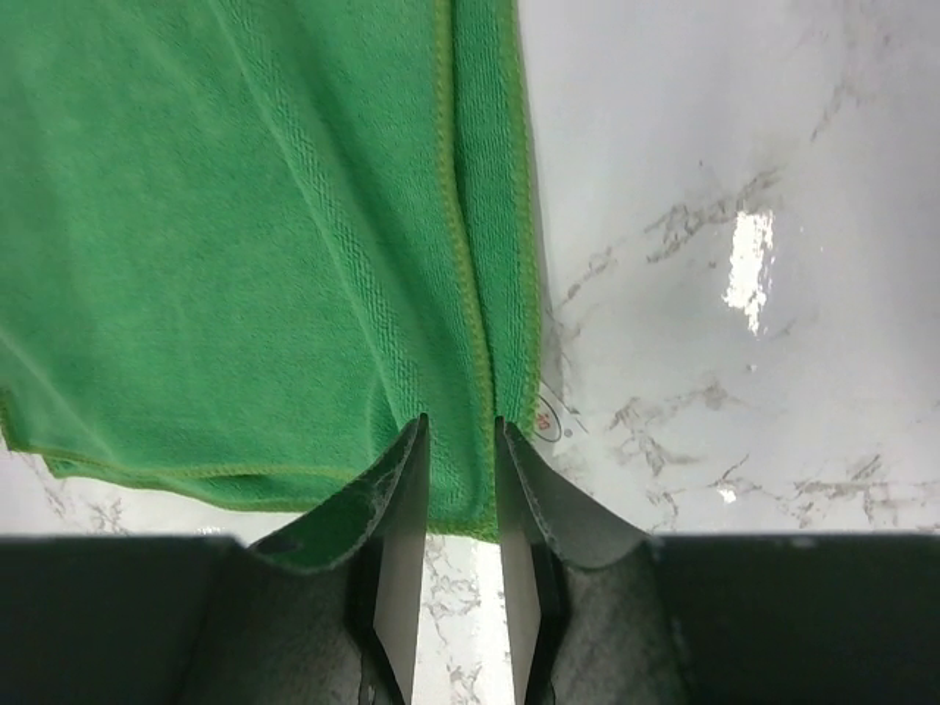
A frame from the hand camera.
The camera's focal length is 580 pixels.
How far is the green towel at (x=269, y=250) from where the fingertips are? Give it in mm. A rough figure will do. about 108mm
